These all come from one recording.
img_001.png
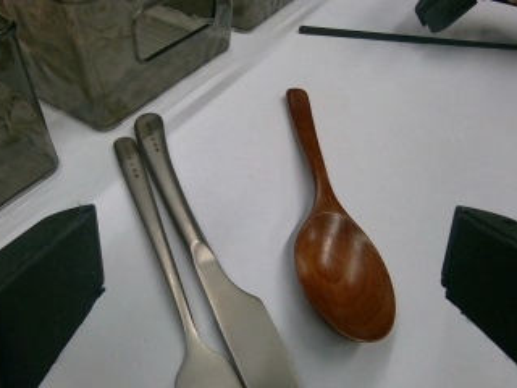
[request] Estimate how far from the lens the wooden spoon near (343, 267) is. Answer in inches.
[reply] 6
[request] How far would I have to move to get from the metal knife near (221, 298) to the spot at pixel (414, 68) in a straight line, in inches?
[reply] 11
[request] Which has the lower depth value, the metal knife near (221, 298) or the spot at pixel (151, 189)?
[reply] metal knife near (221, 298)
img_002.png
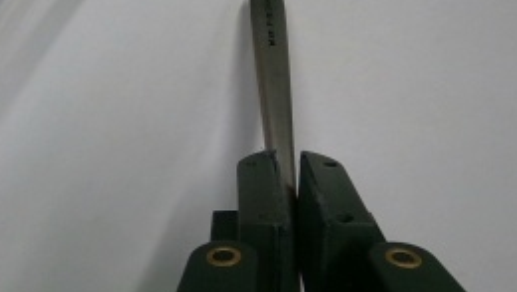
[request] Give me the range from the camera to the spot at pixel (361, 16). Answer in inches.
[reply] 7
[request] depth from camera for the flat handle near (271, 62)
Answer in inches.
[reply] 6
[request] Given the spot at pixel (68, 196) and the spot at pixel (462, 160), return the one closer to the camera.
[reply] spot at pixel (68, 196)
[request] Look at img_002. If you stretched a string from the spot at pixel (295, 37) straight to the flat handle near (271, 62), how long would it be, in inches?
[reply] 1
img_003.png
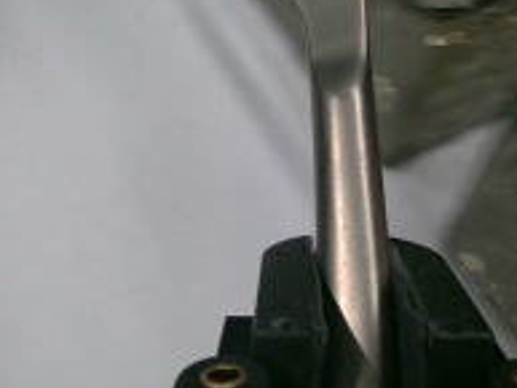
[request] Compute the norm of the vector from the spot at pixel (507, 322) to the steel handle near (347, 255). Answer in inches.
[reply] 5
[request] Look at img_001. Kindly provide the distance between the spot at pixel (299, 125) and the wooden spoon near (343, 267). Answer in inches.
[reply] 4
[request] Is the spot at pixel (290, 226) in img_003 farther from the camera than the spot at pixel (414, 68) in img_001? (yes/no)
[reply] no
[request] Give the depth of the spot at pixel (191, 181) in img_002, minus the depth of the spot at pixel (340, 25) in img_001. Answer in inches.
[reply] -9
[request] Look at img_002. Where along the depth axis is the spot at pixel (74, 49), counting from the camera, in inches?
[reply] 6
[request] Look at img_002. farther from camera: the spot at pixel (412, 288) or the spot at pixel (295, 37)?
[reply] spot at pixel (295, 37)
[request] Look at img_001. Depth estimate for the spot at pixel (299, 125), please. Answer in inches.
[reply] 9
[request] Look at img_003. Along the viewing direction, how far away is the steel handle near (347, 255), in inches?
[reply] 4
